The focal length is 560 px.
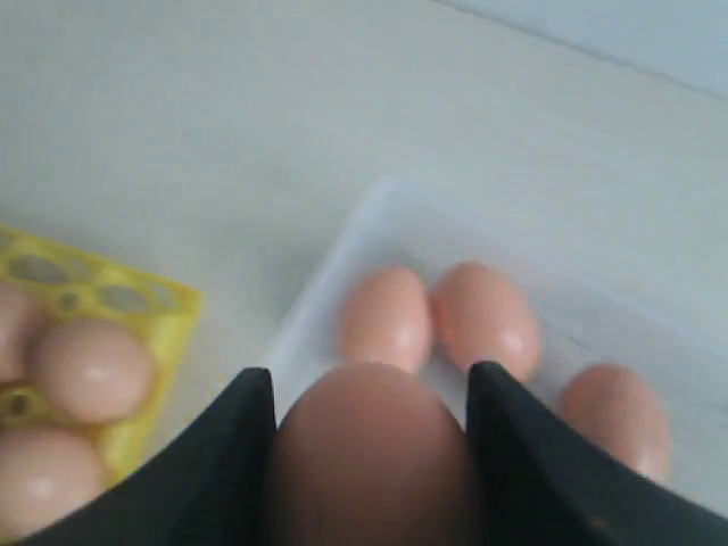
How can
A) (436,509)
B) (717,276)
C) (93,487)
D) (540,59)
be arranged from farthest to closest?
1. (540,59)
2. (717,276)
3. (93,487)
4. (436,509)

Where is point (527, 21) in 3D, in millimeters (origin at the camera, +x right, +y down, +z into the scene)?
(98, -136, 335)

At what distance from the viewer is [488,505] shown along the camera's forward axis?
10.3 centimetres

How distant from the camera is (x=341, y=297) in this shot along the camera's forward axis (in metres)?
0.30

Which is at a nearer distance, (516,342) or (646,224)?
(516,342)

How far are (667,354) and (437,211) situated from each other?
13.5cm

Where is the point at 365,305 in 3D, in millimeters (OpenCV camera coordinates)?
(1, 24, 244)

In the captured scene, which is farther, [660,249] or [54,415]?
[660,249]

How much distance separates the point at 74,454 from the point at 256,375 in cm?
15.4

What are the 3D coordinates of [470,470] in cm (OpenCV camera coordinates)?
(1.9, 3.8, 9.7)

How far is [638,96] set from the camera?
0.33 meters

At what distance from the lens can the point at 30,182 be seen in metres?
0.33

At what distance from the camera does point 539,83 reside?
33.4 centimetres

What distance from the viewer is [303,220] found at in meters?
0.31

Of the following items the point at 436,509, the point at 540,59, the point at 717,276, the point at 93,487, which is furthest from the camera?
the point at 540,59

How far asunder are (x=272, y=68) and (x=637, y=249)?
0.23 meters

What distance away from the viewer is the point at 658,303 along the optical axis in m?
0.29

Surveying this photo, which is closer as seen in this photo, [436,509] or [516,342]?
[436,509]

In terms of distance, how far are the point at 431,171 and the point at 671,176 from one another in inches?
5.14

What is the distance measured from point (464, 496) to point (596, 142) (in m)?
0.28

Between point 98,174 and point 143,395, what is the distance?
0.15 metres

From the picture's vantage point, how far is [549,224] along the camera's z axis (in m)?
0.30

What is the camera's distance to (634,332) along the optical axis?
28.3cm
